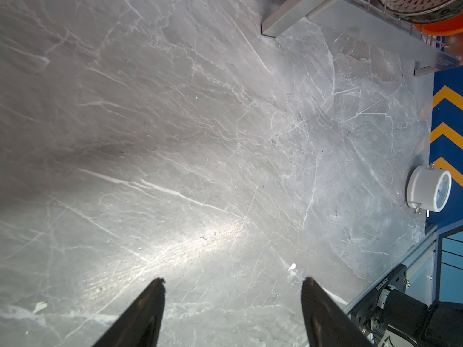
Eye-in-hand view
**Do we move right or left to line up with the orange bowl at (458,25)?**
right

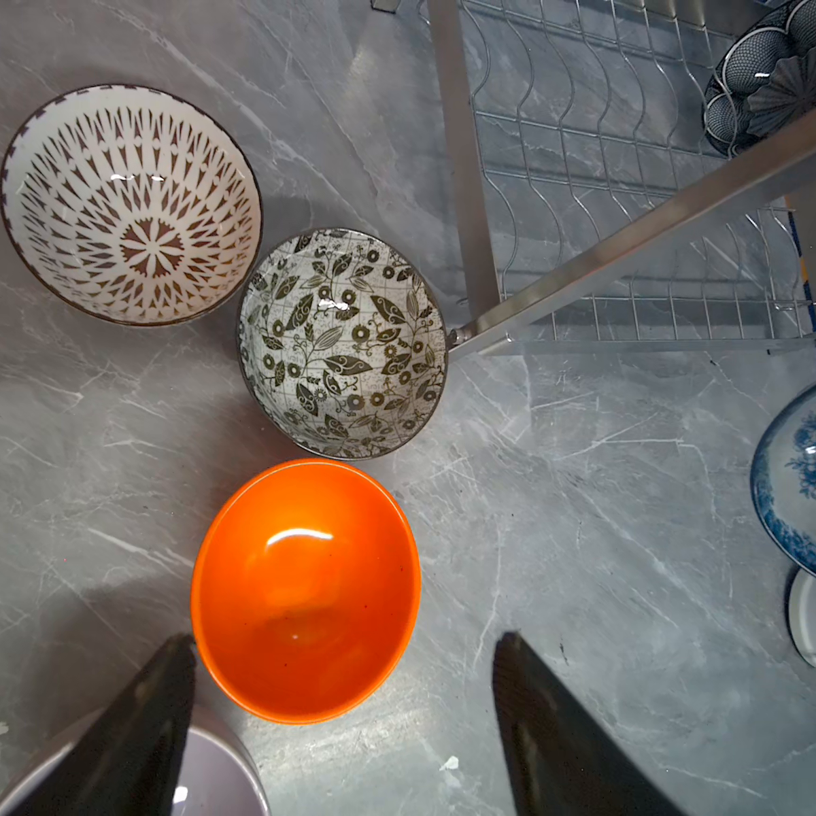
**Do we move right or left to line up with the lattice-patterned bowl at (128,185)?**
left

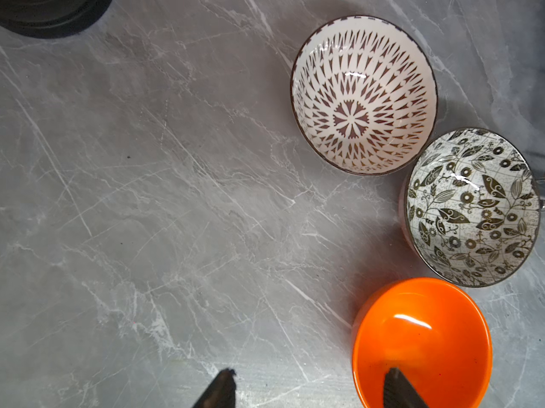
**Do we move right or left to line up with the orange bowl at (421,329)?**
right

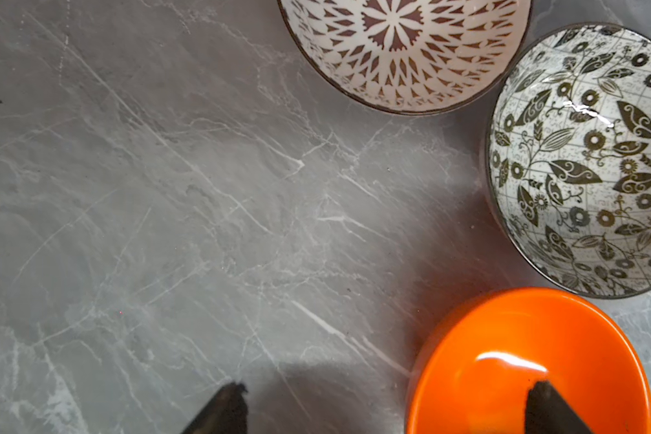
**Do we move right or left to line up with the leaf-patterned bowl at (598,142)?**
right

